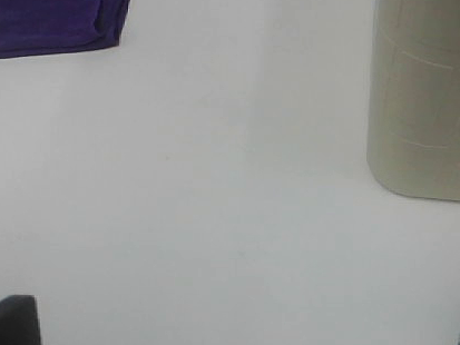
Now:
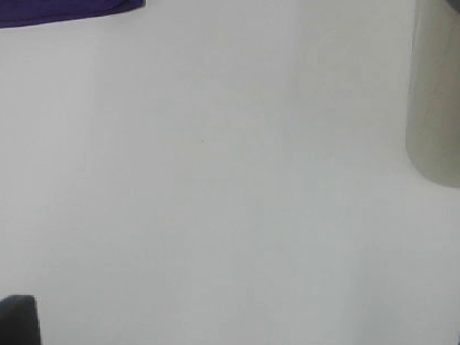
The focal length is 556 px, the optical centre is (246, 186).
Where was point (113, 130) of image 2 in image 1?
[76, 146]
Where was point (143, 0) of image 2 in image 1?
[118, 41]
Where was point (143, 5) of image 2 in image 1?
[117, 44]
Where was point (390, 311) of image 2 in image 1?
[357, 315]
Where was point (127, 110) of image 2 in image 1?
[93, 129]
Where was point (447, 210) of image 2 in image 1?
[409, 220]
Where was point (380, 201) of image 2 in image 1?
[344, 211]
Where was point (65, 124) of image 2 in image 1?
[28, 140]
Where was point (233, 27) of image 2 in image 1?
[202, 63]
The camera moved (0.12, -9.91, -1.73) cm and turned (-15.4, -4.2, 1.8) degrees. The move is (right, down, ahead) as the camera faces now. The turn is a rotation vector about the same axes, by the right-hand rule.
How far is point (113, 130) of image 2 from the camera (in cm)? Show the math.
In image 1: (76, 146)
Lens distortion: small
With the camera's turn undone = (76, 146) rotated by (15.4, 4.2, -1.8) degrees = (108, -4)
Disparity in y = -4 - 130 = -134 px
Pixels from centre = -4 - 186 = -190 px
Depth = (focal length · move down - pixels from centre · move ahead) / disparity = (556 · (-9.91) - (-190) · (-1.73)) / (-134) = (-5509.96 - 328.7) / (-134) = -5838.66 / (-134) = 43.6 cm
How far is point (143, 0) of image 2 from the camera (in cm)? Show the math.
In image 1: (118, 41)
Lens distortion: small
With the camera's turn undone = (118, 41) rotated by (15.4, 4.2, -1.8) degrees = (141, -127)
Disparity in y = -127 - 0 = -127 px
Pixels from centre = -127 - 186 = -313 px
Depth = (focal length · move down - pixels from centre · move ahead) / disparity = (556 · (-9.91) - (-313) · (-1.73)) / (-127) = (-5509.96 - 541.49) / (-127) = -6051.45 / (-127) = 47.6 cm
